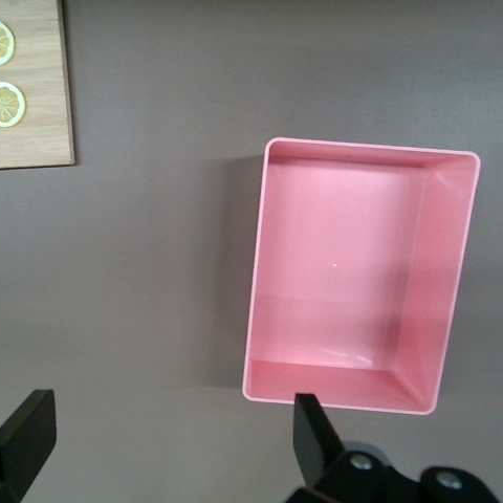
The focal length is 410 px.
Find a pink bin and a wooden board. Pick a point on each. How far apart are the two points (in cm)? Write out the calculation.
Pink bin: pixel (344, 380), depth: about 56.3 cm
Wooden board: pixel (25, 126), depth: about 55.7 cm
Offset across the image: about 56.6 cm
Depth offset = 56.3 - 55.7 = 0.6 cm
Distance = sqrt(offset across the image^2 + depth offset^2) = sqrt(56.6^2 + 0.6^2) = 56.6 cm
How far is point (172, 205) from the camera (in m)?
0.57
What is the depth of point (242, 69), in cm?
54.1
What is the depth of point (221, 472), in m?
0.64
